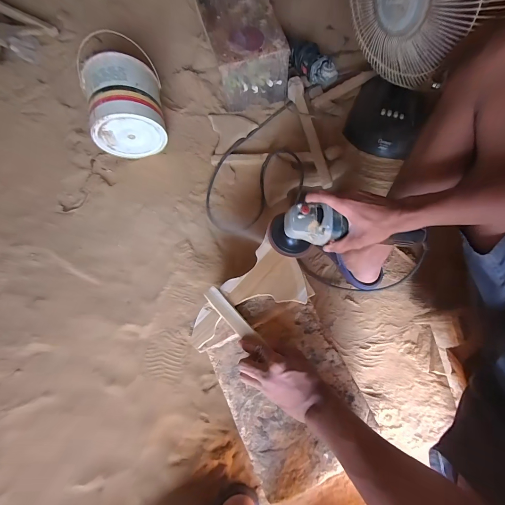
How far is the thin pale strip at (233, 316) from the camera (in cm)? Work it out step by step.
Edges: (212, 286), (260, 341)
Actual size ~ 12.8 cm
Size in the image = sqrt((260 - 212)**2 + (341 - 286)**2) = 73 px
Focal length ~ 260 px
Depth = focal length * actual size / size in the image = 260 * 12.8 / 73 = 45.6 cm
